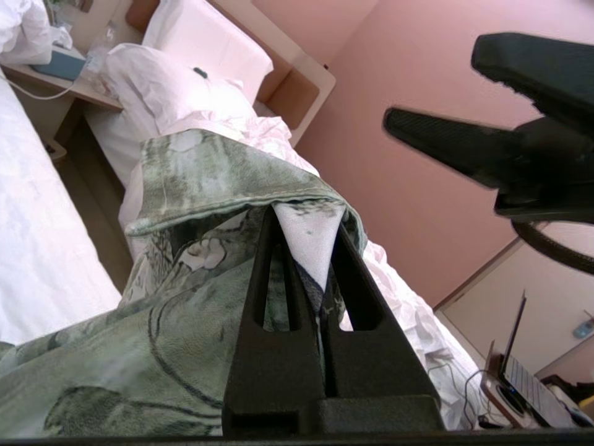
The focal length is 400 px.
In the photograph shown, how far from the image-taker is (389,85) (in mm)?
2602

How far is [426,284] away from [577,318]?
1.53m

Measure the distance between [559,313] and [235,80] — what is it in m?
3.05

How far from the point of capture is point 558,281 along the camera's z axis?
3277 mm

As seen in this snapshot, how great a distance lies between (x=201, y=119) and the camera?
144.2 cm

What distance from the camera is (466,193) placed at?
2471 millimetres

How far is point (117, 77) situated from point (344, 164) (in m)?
1.64

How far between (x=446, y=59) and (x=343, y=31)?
667 mm

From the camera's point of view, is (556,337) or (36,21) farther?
(556,337)

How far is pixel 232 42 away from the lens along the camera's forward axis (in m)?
1.93

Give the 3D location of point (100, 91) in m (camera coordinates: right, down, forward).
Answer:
(-0.719, -0.478, 1.411)

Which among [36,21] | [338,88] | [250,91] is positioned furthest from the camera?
[338,88]

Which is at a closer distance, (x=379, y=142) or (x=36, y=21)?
(x=36, y=21)

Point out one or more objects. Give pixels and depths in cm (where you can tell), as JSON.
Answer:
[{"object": "pillow", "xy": [200, 49], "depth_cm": 179.7}, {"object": "laptop", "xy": [516, 378]}, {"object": "shirt", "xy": [188, 185]}]

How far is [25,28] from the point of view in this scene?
88.1cm

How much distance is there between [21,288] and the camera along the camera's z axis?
0.50m

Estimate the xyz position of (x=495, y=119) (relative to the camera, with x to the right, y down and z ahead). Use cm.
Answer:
(112.2, -58.7, 237.8)

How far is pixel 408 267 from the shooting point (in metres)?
2.65
